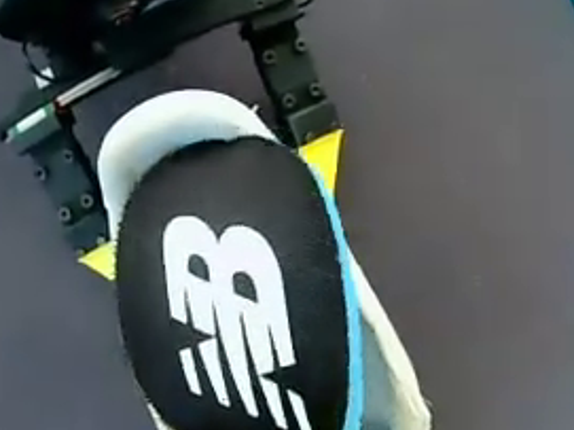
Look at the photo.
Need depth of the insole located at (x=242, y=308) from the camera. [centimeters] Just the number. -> 12
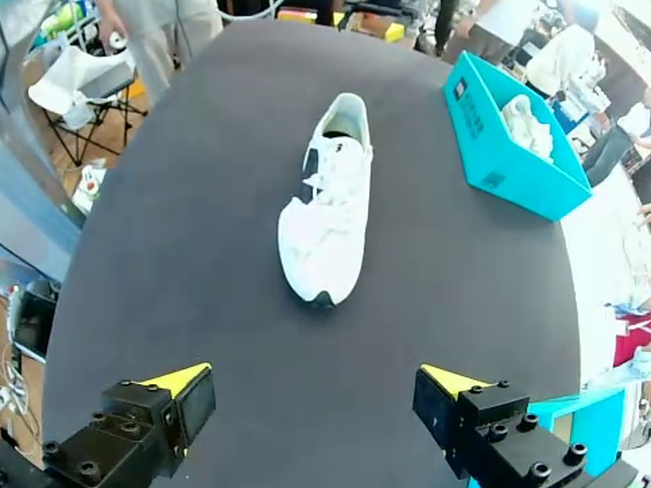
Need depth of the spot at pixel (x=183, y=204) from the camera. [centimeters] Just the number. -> 38
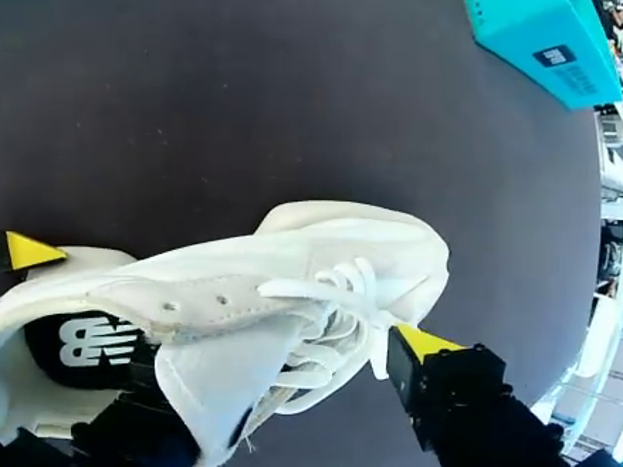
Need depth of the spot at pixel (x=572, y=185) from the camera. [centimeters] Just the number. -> 41
